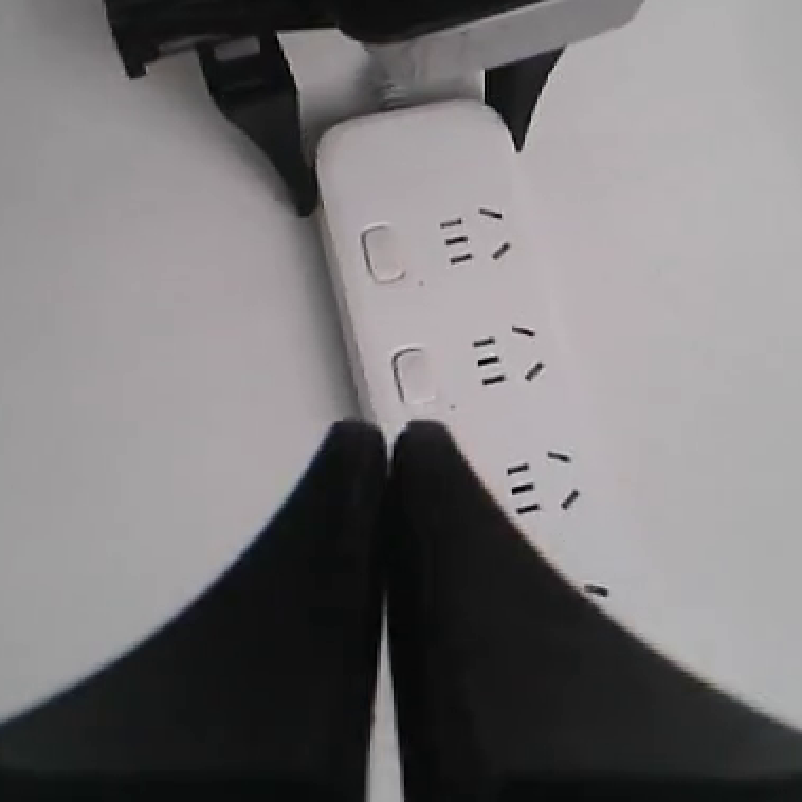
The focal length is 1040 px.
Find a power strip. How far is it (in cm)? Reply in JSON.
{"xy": [453, 335], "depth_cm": 33.7}
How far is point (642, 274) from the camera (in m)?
0.384
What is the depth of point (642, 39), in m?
0.408
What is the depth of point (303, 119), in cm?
38.3
